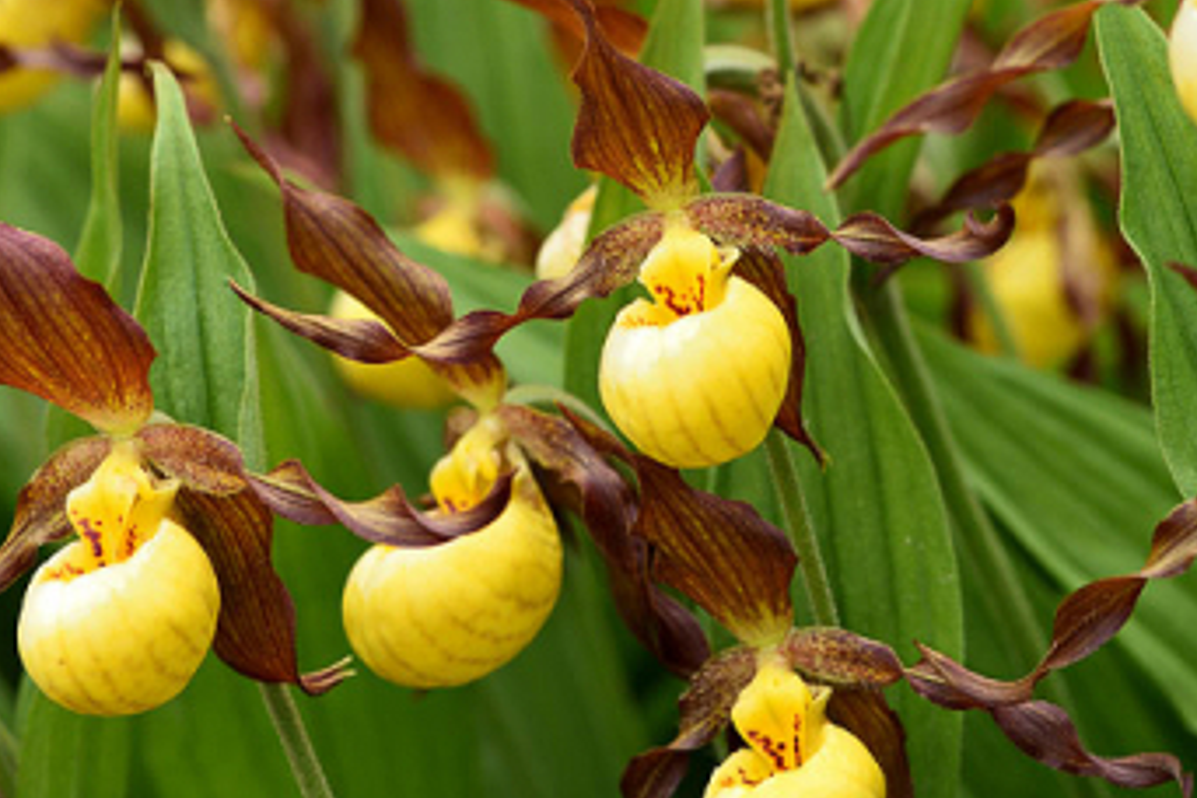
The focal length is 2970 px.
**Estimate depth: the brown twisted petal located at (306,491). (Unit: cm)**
35.7cm

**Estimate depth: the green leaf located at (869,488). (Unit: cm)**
39.1cm

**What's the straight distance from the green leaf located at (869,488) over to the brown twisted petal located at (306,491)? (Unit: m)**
0.080m

